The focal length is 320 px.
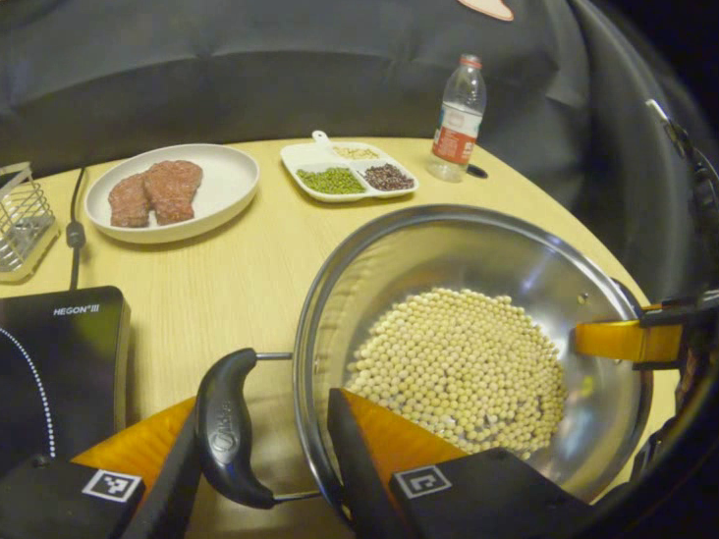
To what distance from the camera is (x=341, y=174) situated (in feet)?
1.272

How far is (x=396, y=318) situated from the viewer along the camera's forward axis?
0.795 feet

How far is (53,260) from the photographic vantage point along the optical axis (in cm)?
21.2

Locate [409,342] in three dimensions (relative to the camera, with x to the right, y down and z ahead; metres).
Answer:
(0.039, 0.061, 0.229)

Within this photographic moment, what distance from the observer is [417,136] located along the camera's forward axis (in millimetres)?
594

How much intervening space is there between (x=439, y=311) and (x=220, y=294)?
7.20 inches

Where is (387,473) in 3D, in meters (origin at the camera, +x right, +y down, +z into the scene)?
(0.015, 0.073, 0.081)

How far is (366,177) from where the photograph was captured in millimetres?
395

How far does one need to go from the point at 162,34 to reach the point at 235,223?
364 mm

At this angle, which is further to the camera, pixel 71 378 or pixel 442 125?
pixel 442 125

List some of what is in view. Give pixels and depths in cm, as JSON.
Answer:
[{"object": "pot handle", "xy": [225, 430], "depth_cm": 9.8}]

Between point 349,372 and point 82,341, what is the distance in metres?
0.171

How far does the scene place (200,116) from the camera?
396mm

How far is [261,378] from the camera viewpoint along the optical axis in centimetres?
19.5

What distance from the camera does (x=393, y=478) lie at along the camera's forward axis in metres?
0.076

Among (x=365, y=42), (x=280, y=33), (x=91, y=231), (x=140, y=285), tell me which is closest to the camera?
(x=140, y=285)

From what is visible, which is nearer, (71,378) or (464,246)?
(71,378)

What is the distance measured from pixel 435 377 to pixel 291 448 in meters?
0.112
